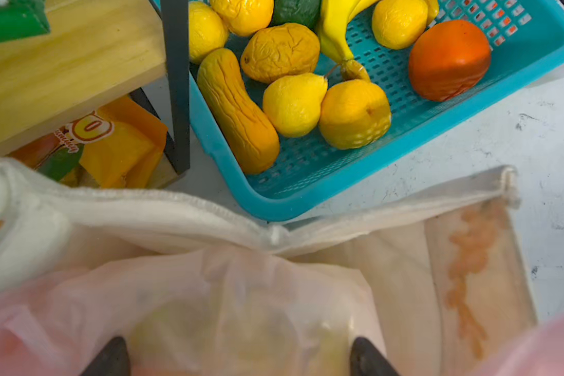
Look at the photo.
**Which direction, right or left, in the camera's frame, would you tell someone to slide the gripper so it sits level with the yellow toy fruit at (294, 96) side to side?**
Right.

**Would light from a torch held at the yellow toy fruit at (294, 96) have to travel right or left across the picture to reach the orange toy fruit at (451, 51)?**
Right.

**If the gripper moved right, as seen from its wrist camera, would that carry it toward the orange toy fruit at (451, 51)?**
Yes.

